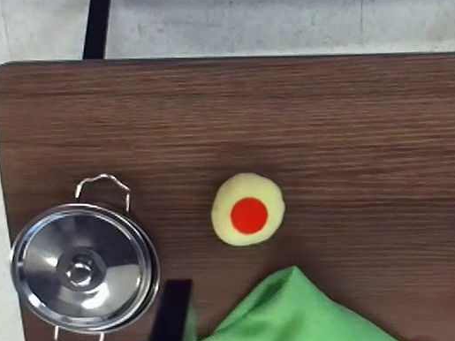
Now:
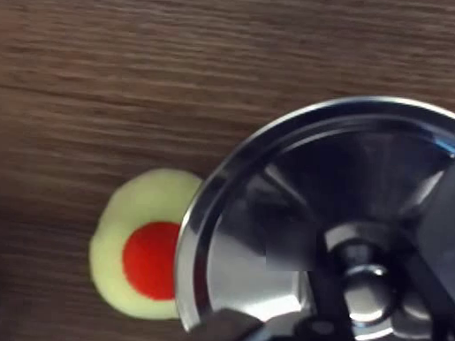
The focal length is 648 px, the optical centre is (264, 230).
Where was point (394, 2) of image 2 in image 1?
[333, 80]
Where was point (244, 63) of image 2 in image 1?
[268, 117]
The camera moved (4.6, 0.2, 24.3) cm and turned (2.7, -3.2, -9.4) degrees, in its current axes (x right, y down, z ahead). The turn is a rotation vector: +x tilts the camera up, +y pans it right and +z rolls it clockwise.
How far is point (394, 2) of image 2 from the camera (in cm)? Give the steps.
Match in image 1: (333, 80)
Lens distortion: small
Without the rotation = (333, 80) rotated by (-2.7, 3.2, 9.4) degrees = (390, 127)
Shift in y = 127 - 2 = 125 px
Pixels from centre = 127 - 230 = -103 px
Depth = (focal length * move down - pixels from centre * move ahead) / shift = (648 * 0.2 - (-103) * 24.3) / 125 = (129.6 - (-2502.9)) / 125 = 2632.5 / 125 = 21.1 cm
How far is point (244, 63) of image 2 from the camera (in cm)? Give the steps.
Match in image 1: (268, 117)
Lens distortion: small
Without the rotation = (268, 117) rotated by (-2.7, 3.2, 9.4) degrees = (320, 153)
Shift in y = 153 - 63 = 90 px
Pixels from centre = 153 - 230 = -77 px
Depth = (focal length * move down - pixels from centre * move ahead) / shift = (648 * 0.2 - (-77) * 24.3) / 90 = (129.6 - (-1871.1)) / 90 = 2000.7 / 90 = 22.2 cm
